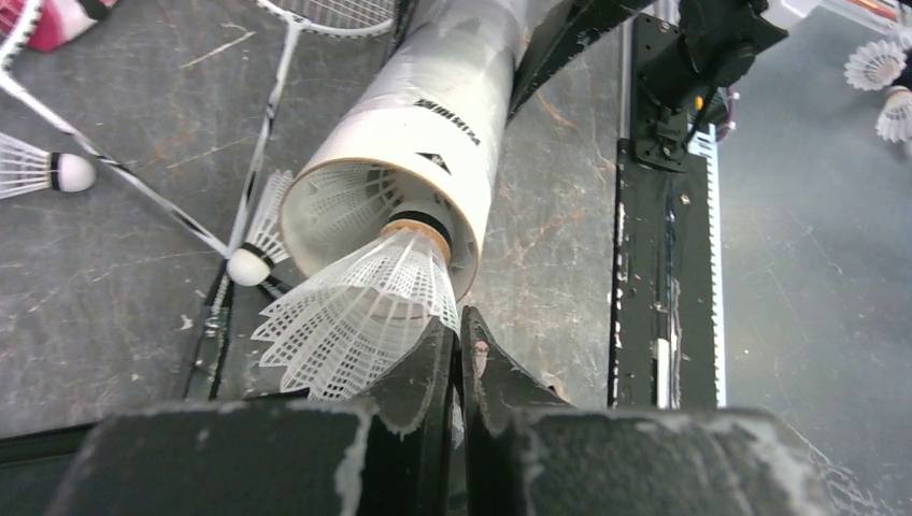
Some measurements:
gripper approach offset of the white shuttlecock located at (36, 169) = 16.2 cm
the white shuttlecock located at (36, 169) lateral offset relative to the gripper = left: 28.1 cm
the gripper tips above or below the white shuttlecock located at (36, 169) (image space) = below
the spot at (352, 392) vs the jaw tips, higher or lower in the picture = lower
